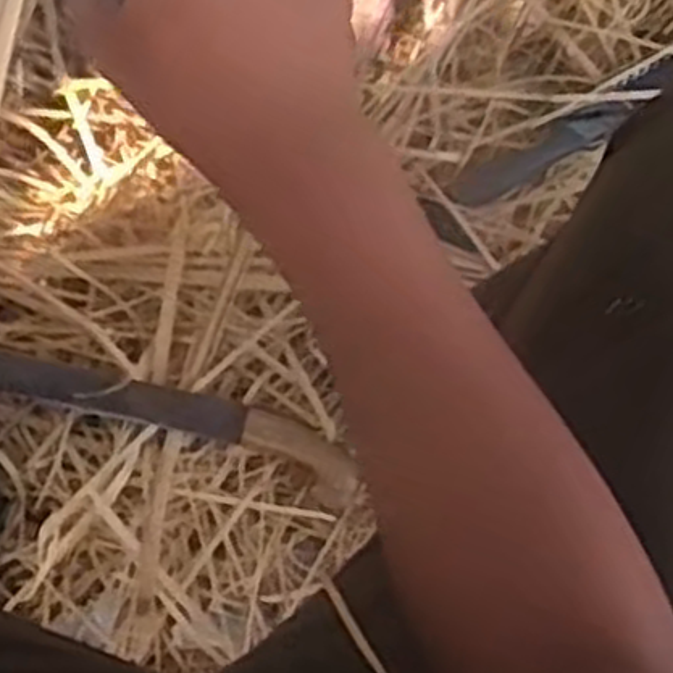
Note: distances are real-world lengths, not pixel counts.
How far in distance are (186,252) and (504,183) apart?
25.2 centimetres

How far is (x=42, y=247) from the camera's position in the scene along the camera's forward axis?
903mm

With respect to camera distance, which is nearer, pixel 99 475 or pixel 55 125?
pixel 99 475

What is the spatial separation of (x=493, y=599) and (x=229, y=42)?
212 millimetres

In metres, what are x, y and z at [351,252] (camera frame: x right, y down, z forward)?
(0.006, -0.029, 0.411)

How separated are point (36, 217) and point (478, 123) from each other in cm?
35.6

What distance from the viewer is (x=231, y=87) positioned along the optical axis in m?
0.408

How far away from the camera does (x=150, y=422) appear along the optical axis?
2.743 feet

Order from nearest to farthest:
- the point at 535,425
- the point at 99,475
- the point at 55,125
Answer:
the point at 535,425 < the point at 99,475 < the point at 55,125

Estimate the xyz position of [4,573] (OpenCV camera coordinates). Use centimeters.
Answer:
(-24.8, 17.9, 85.0)

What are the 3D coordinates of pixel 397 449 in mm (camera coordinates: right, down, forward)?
(22, 41, 401)

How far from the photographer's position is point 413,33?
93.9cm

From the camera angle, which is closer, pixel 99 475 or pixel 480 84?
pixel 99 475

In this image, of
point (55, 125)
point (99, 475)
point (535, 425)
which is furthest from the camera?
point (55, 125)

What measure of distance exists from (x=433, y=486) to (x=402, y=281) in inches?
2.94

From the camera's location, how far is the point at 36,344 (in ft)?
2.928

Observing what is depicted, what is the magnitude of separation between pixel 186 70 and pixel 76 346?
50.8cm

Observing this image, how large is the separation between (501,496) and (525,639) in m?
0.050

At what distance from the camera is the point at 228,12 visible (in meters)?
0.402

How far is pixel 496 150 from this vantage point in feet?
2.966

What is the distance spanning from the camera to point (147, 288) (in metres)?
0.884

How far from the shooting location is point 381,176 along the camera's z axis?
0.410 meters
